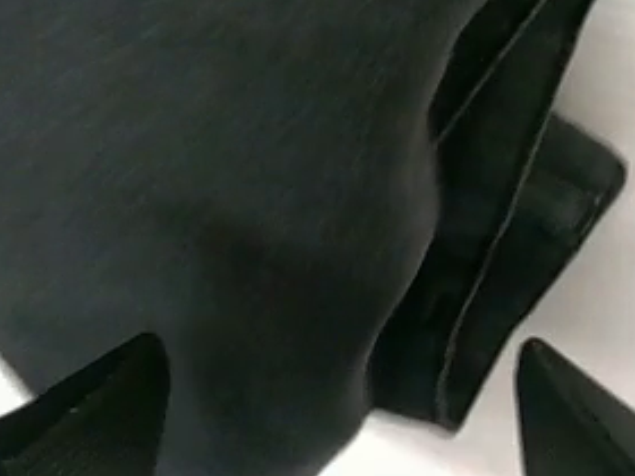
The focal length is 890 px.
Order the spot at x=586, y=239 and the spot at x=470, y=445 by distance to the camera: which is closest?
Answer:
The spot at x=586, y=239.
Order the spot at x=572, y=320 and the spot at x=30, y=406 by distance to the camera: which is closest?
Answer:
The spot at x=30, y=406.
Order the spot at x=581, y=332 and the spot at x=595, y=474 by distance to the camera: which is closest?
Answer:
The spot at x=595, y=474.
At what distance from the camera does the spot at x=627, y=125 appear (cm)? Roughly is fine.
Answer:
21 cm.
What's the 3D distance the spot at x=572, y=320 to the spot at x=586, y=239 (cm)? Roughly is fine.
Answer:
4 cm.
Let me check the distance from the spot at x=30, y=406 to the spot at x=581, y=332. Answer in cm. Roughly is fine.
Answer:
17 cm.
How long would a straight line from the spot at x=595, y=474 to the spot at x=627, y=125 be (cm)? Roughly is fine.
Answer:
13 cm.
